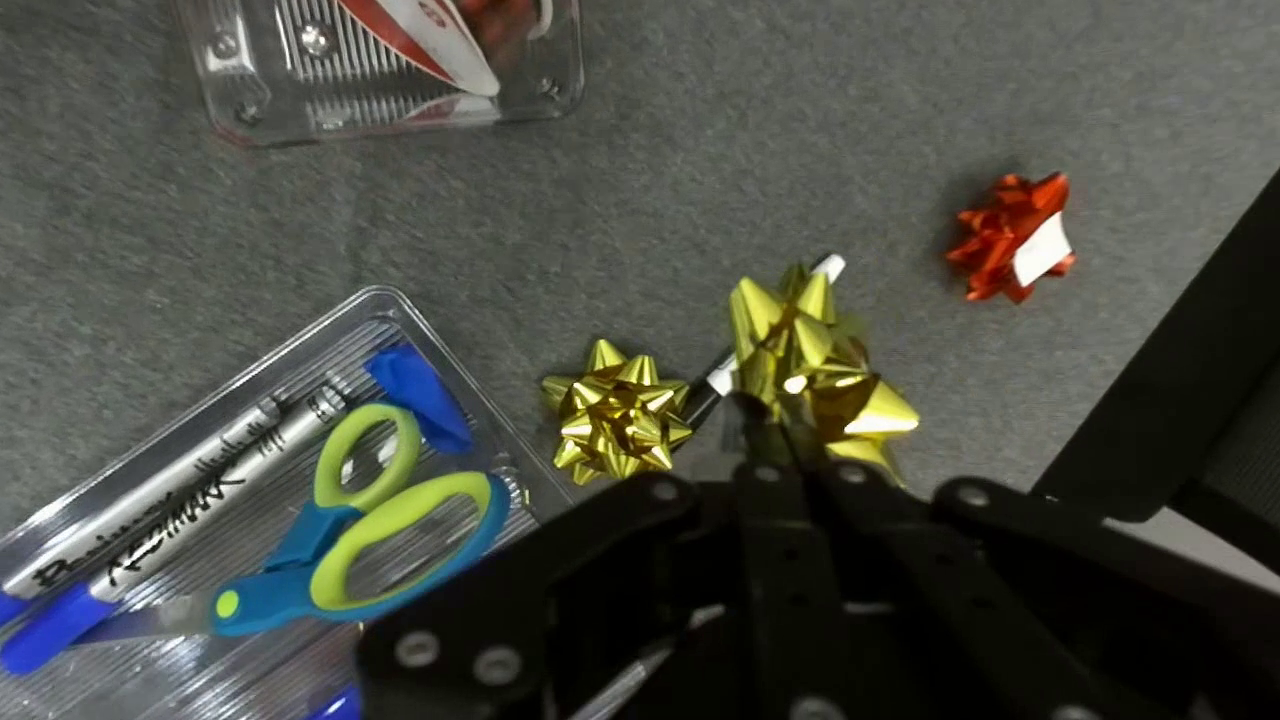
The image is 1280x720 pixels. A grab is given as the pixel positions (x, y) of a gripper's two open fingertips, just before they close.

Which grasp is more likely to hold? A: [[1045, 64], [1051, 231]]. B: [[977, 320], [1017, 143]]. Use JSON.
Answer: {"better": "B", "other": "finger_hits_object"}

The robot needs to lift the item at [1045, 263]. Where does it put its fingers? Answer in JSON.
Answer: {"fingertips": [[958, 313], [1041, 145]]}

